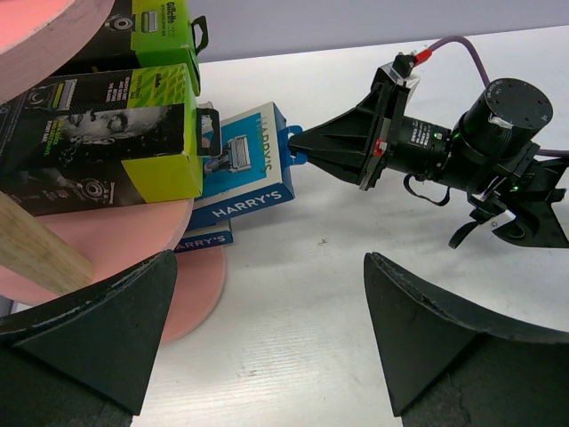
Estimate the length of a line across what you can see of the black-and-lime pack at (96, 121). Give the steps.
Real size ≈ 10.9 cm
Opposite edges: (92, 72), (105, 206)
Size in pixels = √((105 - 92)² + (206 - 72)²) = 135 px
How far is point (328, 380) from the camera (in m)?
0.391
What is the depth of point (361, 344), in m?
0.410
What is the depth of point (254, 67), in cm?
66.3
